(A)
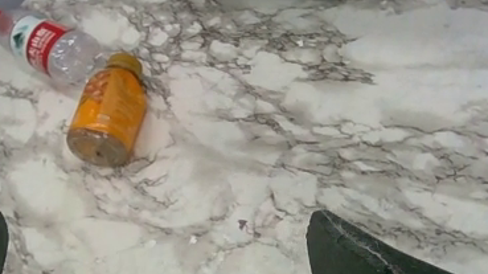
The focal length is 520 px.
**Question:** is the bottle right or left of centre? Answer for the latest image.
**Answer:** Left

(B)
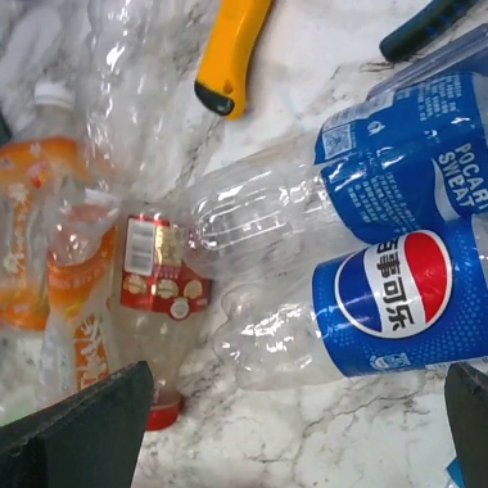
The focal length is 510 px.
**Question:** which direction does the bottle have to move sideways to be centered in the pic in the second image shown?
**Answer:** Left

